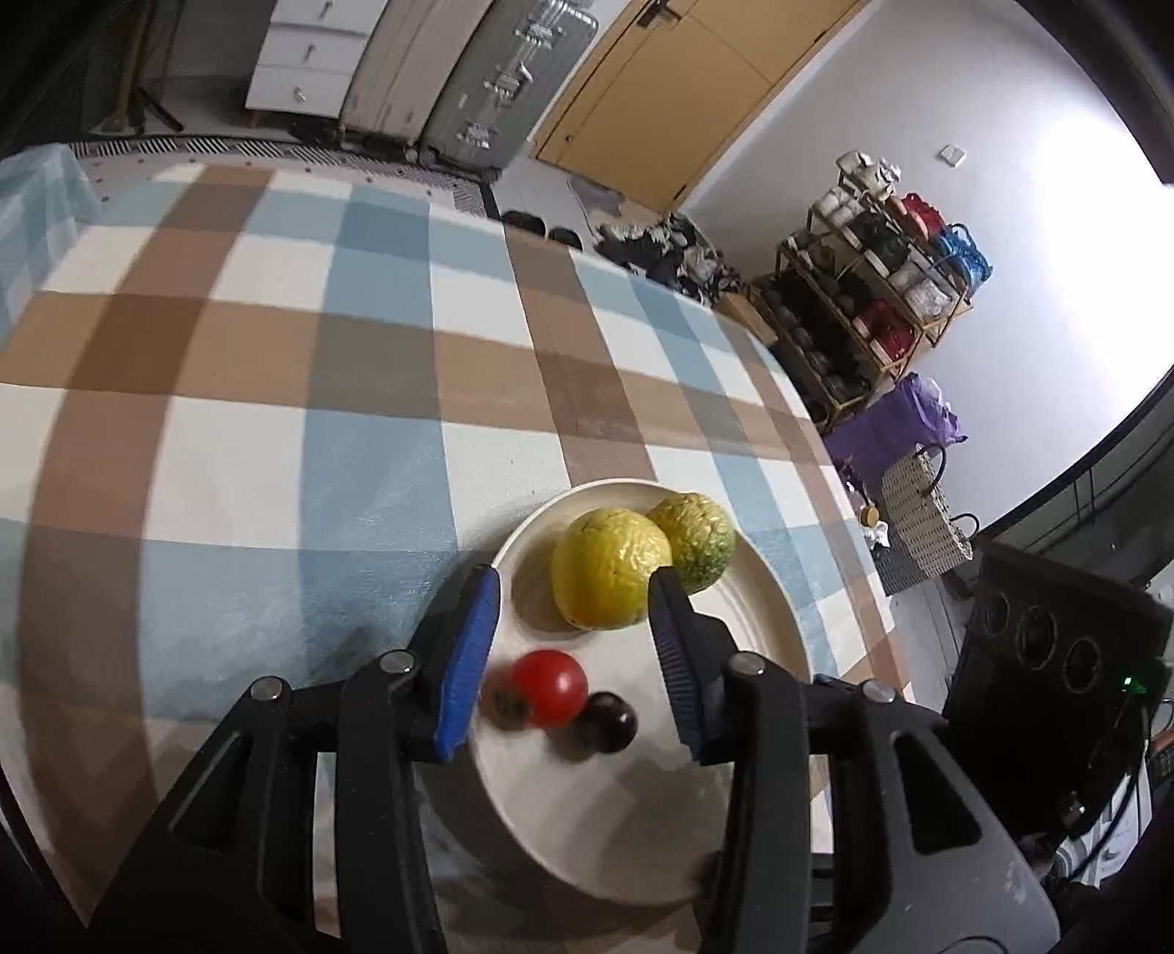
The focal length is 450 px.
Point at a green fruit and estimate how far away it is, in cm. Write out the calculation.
Pixel: (697, 540)
Edges: (677, 494), (720, 578)
Apparent span = sqrt((720 - 677)**2 + (578 - 494)**2) = 94 px
Physical span ~ 5.0 cm
Depth = focal length * physical span / apparent span = 450 * 5.0 / 94 = 23.9 cm
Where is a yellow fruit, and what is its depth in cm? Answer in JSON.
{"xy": [609, 580], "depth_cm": 18.0}
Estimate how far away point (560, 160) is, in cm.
217.8
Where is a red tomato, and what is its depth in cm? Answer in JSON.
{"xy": [548, 687], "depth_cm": 15.4}
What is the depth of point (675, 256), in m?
1.93
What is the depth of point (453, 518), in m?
0.21
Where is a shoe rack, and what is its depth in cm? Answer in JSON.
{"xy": [880, 294], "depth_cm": 144.9}
